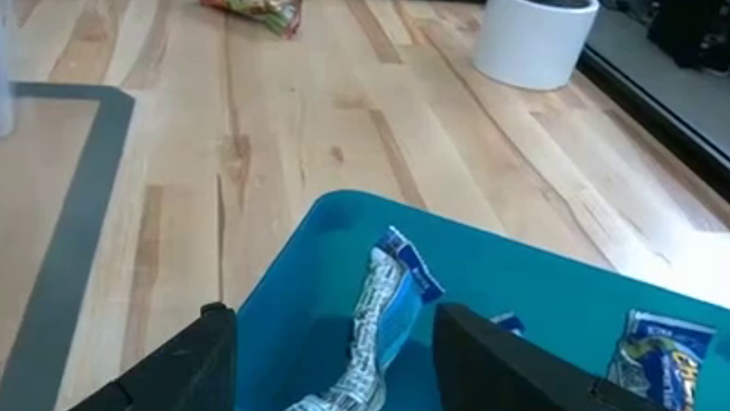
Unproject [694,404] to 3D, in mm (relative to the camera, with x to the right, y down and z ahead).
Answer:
(116, 71, 222)

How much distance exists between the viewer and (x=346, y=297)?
0.281m

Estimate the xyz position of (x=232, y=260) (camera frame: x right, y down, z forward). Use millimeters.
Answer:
(-72, 30, 311)

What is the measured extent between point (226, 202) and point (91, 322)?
0.116m

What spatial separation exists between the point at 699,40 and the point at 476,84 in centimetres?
327.4

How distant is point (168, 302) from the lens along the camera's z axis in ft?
0.913

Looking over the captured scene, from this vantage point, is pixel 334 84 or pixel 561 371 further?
pixel 334 84

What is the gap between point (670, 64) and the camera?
3.406 metres

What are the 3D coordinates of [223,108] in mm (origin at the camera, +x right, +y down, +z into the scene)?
(-109, -74, 446)

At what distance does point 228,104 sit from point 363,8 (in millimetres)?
296

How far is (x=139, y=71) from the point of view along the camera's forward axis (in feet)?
1.556

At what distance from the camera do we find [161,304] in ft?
0.906

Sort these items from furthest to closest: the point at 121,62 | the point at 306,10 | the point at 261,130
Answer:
the point at 306,10
the point at 121,62
the point at 261,130

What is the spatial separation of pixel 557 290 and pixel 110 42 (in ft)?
1.442

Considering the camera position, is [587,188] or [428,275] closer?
[428,275]

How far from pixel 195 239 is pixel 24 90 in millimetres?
216

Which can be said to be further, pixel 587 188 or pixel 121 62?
pixel 121 62

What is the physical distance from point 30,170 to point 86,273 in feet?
0.343

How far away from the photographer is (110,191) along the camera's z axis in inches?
13.39

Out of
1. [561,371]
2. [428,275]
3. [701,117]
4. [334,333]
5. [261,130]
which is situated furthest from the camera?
[701,117]

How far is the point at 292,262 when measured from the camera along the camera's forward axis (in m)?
0.235

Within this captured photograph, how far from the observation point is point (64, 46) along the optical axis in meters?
0.490

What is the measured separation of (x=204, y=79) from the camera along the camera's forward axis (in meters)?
0.481
